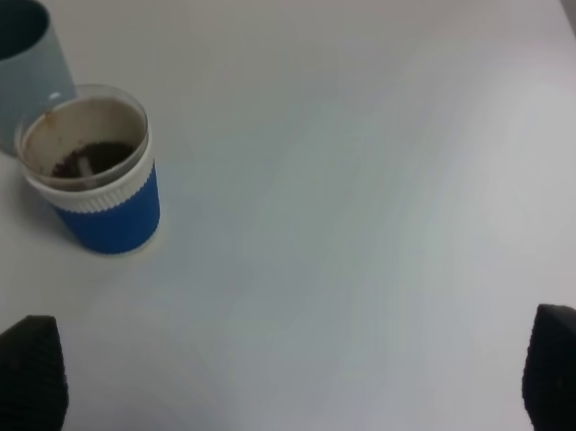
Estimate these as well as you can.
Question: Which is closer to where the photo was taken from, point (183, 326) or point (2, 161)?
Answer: point (183, 326)

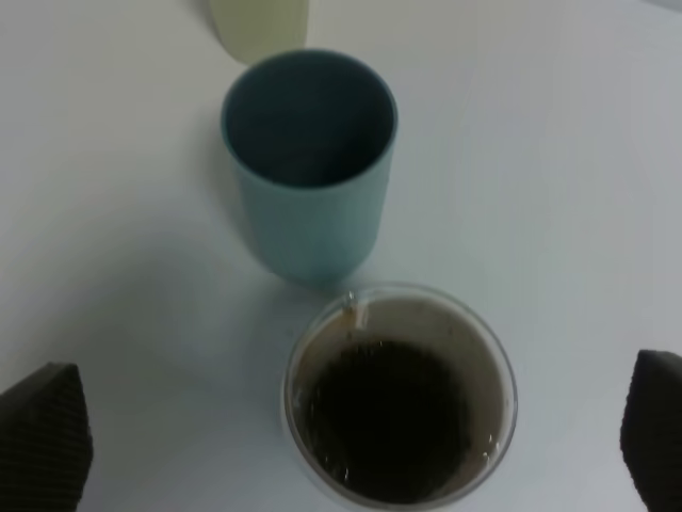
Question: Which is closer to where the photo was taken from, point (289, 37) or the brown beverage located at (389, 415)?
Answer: brown beverage located at (389, 415)

